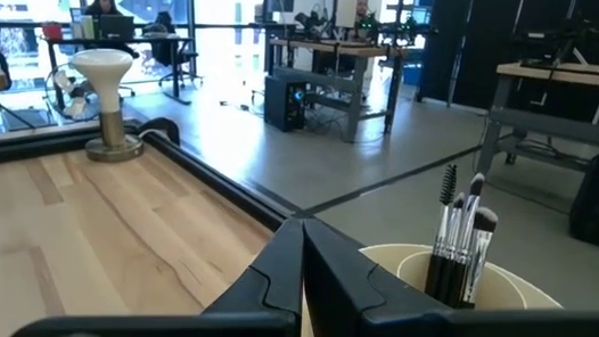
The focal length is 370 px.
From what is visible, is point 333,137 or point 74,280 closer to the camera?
point 74,280

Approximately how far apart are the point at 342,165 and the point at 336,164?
48 mm

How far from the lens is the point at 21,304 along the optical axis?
0.996ft

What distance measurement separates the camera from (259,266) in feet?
0.242

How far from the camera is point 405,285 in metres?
0.069

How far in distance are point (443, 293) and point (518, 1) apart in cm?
492.0

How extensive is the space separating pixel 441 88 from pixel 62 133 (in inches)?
195.84

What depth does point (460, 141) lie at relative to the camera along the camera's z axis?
3.704 metres

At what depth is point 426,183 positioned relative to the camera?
274.1cm

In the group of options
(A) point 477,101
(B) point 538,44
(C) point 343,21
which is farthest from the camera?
(A) point 477,101

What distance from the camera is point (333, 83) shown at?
3.550 m

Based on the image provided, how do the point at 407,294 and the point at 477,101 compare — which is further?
the point at 477,101

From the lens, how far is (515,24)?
4219 millimetres

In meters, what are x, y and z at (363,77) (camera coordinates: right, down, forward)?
(0.576, -0.822, 3.425)

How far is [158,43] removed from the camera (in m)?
4.520

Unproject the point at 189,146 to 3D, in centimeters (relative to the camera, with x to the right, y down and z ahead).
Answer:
(-96.5, -19.5, 318.7)

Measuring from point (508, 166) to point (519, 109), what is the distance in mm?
624

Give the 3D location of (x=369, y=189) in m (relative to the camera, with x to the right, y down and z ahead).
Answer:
(0.477, 0.145, 2.596)

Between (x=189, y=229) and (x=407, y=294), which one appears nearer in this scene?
(x=407, y=294)

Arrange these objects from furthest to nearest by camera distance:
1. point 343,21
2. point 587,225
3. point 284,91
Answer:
1. point 284,91
2. point 343,21
3. point 587,225

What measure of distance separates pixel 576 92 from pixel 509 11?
2.291 meters

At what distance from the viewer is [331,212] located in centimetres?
226.7

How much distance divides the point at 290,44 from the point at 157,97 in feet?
7.292
